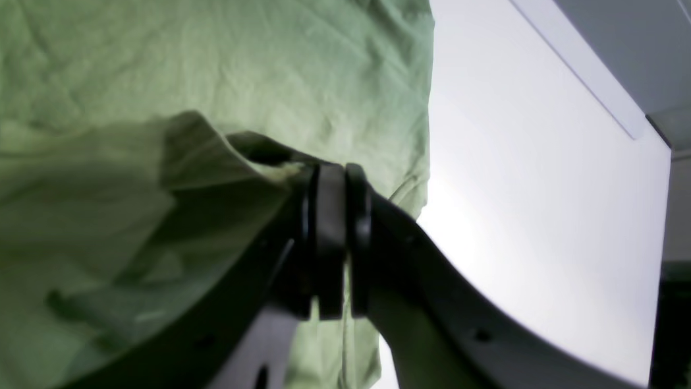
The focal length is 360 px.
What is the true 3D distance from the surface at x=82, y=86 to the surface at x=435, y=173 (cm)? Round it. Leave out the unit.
23
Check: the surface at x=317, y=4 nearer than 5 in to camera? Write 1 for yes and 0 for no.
0
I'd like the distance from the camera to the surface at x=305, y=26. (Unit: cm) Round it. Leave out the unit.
24
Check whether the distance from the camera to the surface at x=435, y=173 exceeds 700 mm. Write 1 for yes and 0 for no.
0
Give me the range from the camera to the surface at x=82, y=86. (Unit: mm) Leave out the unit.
170
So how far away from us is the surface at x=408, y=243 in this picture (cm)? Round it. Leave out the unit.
8
